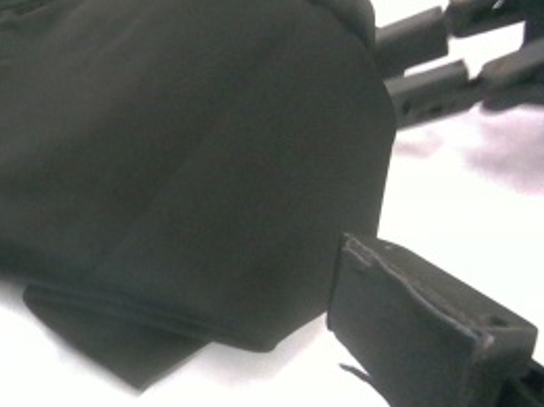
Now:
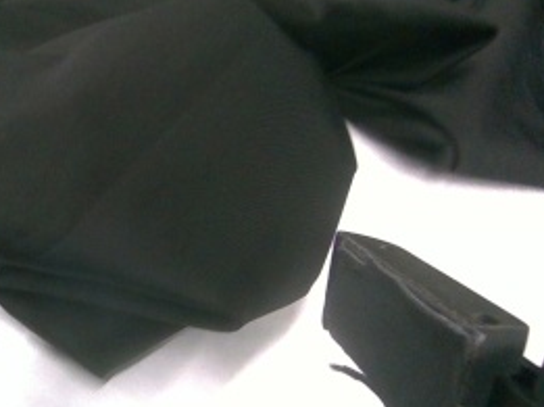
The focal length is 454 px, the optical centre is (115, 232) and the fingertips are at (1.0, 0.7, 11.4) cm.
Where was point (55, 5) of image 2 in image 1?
[82, 19]
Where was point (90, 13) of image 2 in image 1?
[118, 20]
